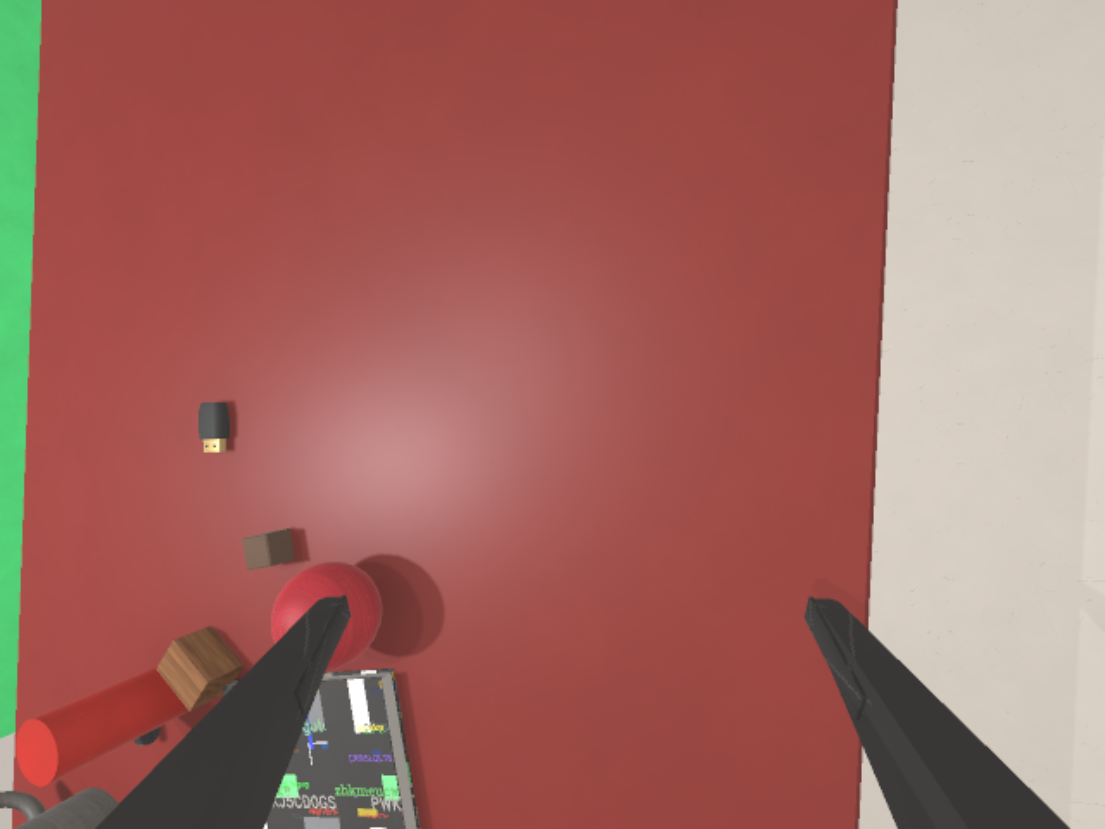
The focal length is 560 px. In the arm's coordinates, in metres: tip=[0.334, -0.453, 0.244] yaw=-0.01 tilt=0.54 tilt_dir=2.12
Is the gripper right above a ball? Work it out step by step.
Ball: at (332, 584)
Where the gripper would land: (683, 491)
Error right in the picture ~ -0.176 m
Error up in the picture ~ -0.050 m
Picture right, in the arm's axes = (cos(yaw), sin(yaw)) = (cos(-0.01), sin(-0.01)) = (1.000, -0.010)
Picture up, in the arm's axes = (-sin(yaw), cos(yaw)) = (0.010, 1.000)
Move = error right * picture right + error up * picture up = -0.176 * (1.000, -0.010) + (-0.050) * (0.010, 1.000) = (-0.176, -0.048) m
Target = tip + move = (0.334, -0.453) + (-0.176, -0.048) = (0.158, -0.501) m
Distance to move = sqrt((-0.176)**2 + (-0.048)**2) = 0.182 m
Lined up (within 0.02 m)? 0.182 >= 0.02, so no
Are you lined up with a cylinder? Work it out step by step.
Cylinder: at (94, 726)
Where the gripper would land: (683, 491)
Error right in the picture ~ -0.328 m
Error up in the picture ~ -0.138 m
Picture right, in the arm's axes = (cos(yaw), sin(yaw)) = (cos(-0.01), sin(-0.01)) = (1.000, -0.010)
Picture up, in the arm's axes = (-sin(yaw), cos(yaw)) = (0.010, 1.000)
Move = error right * picture right + error up * picture up = -0.328 * (1.000, -0.010) + (-0.138) * (0.010, 1.000) = (-0.329, -0.135) m
Target = tip + move = (0.334, -0.453) + (-0.329, -0.135) = (0.005, -0.588) m
Distance to move = sqrt((-0.329)**2 + (-0.135)**2) = 0.356 m
Lined up (within 0.02 m)? 0.356 >= 0.02, so no
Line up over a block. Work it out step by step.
Block: at (268, 550)
Where the gripper would land: (683, 491)
Error right in the picture ~ -0.242 m
Error up in the picture ~ -0.040 m
Picture right, in the arm's axes = (cos(yaw), sin(yaw)) = (cos(-0.01), sin(-0.01)) = (1.000, -0.010)
Picture up, in the arm's axes = (-sin(yaw), cos(yaw)) = (0.010, 1.000)
Move = error right * picture right + error up * picture up = -0.242 * (1.000, -0.010) + (-0.040) * (0.010, 1.000) = (-0.242, -0.038) m
Target = tip + move = (0.334, -0.453) + (-0.242, -0.038) = (0.092, -0.491) m
Distance to move = sqrt((-0.242)**2 + (-0.038)**2) = 0.245 m
Lined up to begin with (within 0.02 m)? 0.245 >= 0.02, so no
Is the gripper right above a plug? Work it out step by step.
Plug: at (214, 425)
Where the gripper would land: (683, 491)
Error right in the picture ~ -0.294 m
Error up in the picture ~ 0.034 m
Picture right, in the arm's axes = (cos(yaw), sin(yaw)) = (cos(-0.01), sin(-0.01)) = (1.000, -0.010)
Picture up, in the arm's axes = (-sin(yaw), cos(yaw)) = (0.010, 1.000)
Move = error right * picture right + error up * picture up = -0.294 * (1.000, -0.010) + 0.034 * (0.010, 1.000) = (-0.294, 0.037) m
Target = tip + move = (0.334, -0.453) + (-0.294, 0.037) = (0.040, -0.416) m
Distance to move = sqrt((-0.294)**2 + 0.037**2) = 0.296 m
Lined up (within 0.02 m)? 0.296 >= 0.02, so no
